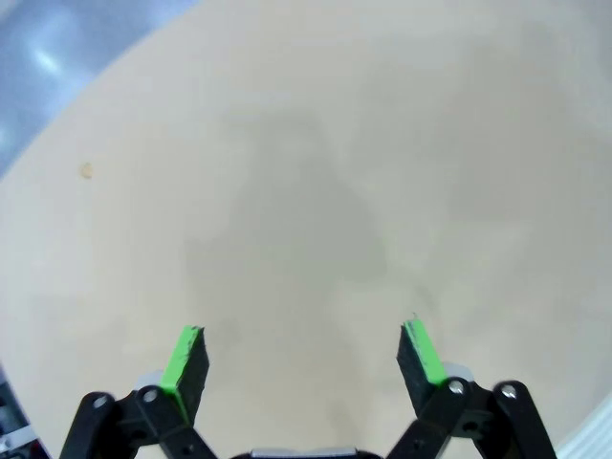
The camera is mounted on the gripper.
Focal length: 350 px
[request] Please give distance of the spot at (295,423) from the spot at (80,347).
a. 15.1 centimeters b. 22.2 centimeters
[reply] b. 22.2 centimeters
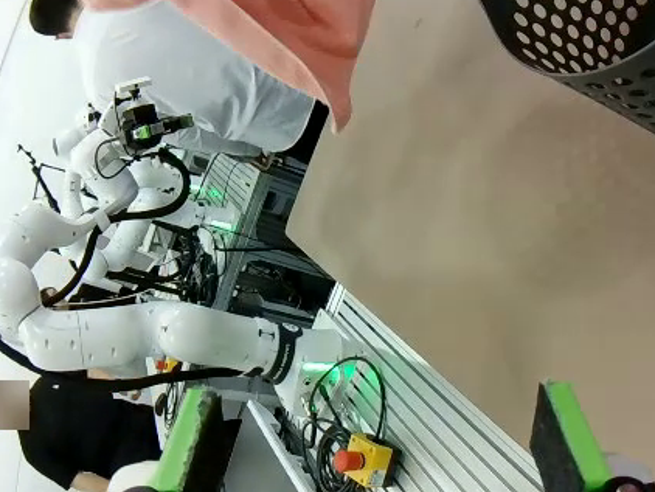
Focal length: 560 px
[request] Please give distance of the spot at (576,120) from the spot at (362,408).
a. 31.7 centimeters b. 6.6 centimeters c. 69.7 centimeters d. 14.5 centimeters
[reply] c. 69.7 centimeters
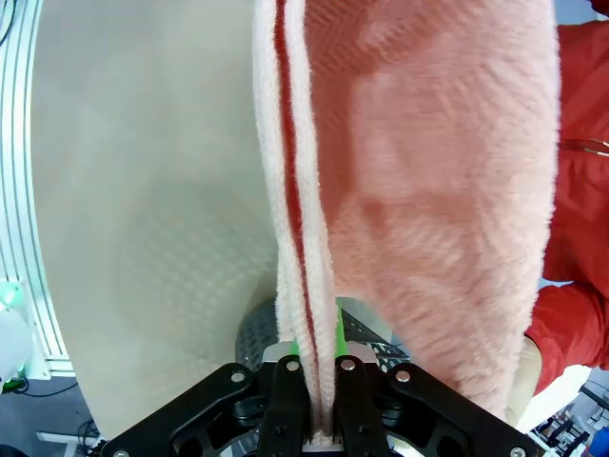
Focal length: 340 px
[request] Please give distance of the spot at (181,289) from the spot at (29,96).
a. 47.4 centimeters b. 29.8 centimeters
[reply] a. 47.4 centimeters
